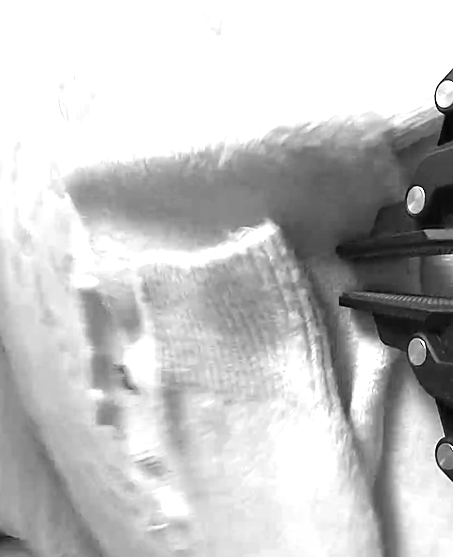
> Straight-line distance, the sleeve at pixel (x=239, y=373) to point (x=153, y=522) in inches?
Approximately 12.6 inches
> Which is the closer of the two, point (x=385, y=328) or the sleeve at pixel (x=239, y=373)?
Point (x=385, y=328)
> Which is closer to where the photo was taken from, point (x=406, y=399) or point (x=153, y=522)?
Point (x=406, y=399)
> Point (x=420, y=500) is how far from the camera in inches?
Approximately 5.2 inches
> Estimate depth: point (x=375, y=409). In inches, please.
Approximately 4.8 inches
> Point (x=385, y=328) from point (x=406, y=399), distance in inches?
Approximately 2.5 inches
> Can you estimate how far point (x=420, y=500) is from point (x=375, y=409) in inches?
Approximately 3.0 inches
